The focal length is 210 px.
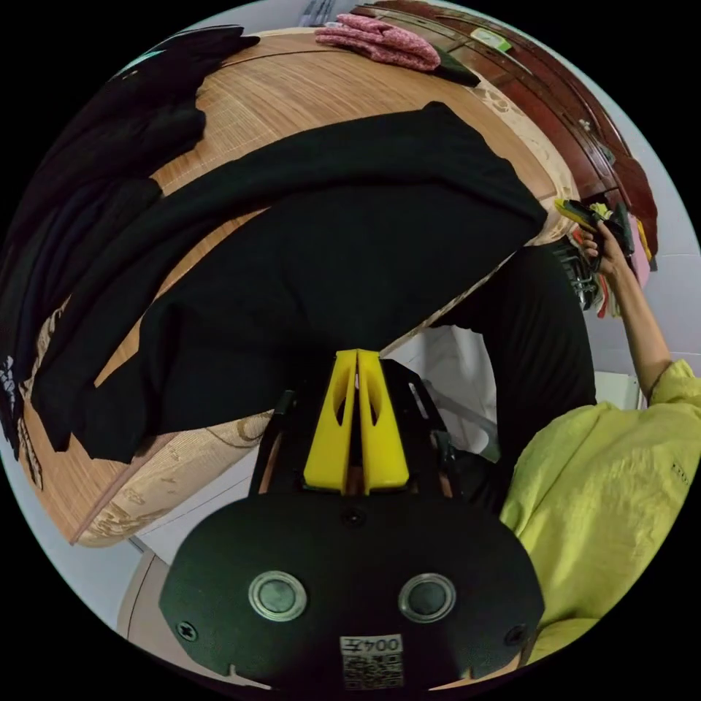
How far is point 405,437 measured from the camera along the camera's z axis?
0.073 m

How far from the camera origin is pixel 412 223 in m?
0.192

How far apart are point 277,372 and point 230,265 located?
0.103 meters

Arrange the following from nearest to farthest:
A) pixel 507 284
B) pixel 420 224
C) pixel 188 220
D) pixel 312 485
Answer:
pixel 312 485 → pixel 188 220 → pixel 420 224 → pixel 507 284

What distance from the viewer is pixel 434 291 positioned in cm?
21.9

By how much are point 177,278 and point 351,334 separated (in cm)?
17.4

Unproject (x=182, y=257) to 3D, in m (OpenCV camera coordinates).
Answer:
(-0.157, -0.092, 0.138)

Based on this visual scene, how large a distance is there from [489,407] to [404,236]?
45.00 inches

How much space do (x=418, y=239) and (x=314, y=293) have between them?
128 millimetres

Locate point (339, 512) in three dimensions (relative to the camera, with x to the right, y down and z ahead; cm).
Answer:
(-0.3, 4.2, 4.6)

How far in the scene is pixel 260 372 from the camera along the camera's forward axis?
0.162 m

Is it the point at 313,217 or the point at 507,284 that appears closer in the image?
the point at 313,217

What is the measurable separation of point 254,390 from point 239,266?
10.8 cm

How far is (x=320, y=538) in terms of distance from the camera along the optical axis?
4.0cm

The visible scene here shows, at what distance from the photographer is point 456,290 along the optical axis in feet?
0.779

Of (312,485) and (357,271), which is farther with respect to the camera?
(357,271)

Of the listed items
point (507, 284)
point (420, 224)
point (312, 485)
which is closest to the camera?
point (312, 485)

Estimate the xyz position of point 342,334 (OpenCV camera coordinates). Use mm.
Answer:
(-10, -19, 184)

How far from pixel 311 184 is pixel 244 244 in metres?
0.090

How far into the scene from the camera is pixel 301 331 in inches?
6.74

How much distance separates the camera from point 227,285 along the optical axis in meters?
0.151

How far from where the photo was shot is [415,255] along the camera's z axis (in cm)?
19.7

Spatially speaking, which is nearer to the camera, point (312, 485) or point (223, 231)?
point (312, 485)
